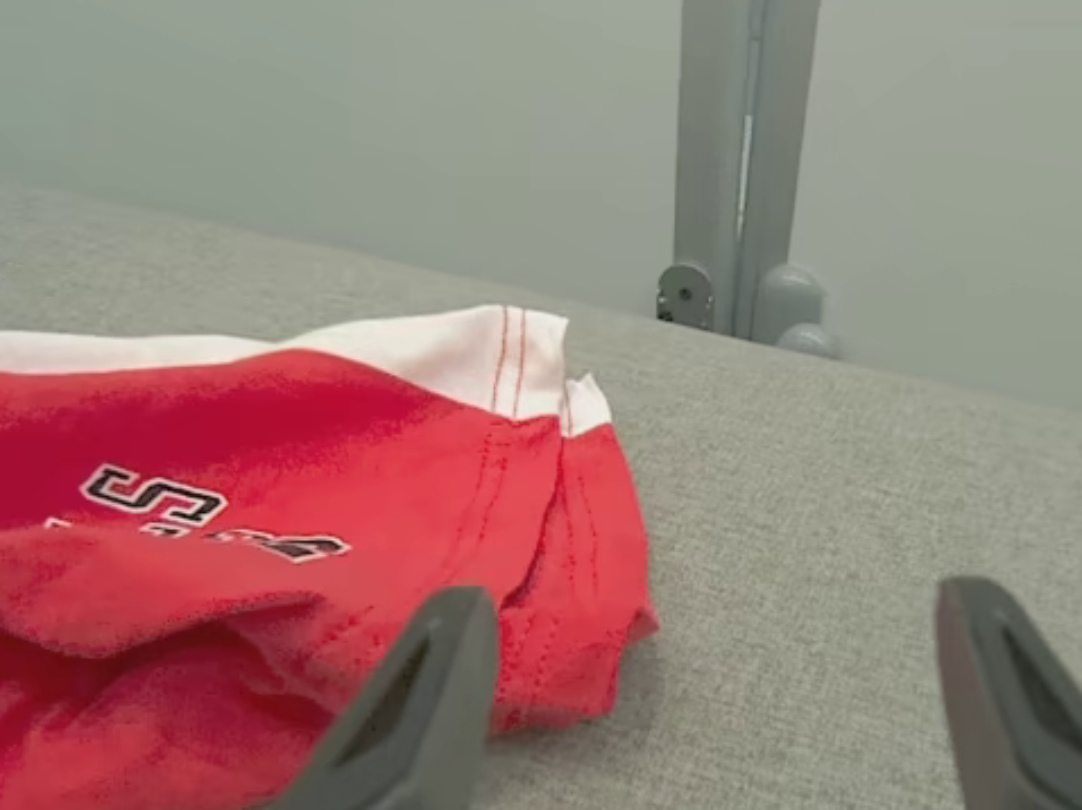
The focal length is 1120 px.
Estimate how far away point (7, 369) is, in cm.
23.7
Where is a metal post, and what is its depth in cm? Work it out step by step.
Pixel: (757, 14)
Edges: (682, 23), (815, 30)
Size in the image = sqrt((815 - 682)^2 + (30 - 23)^2) = 133 px
Actual size: about 7.2 cm
Distance = focal length * actual size / size in the image = 1120 * 7.2 / 133 = 60.6 cm
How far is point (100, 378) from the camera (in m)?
0.233
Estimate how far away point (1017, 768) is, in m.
0.084
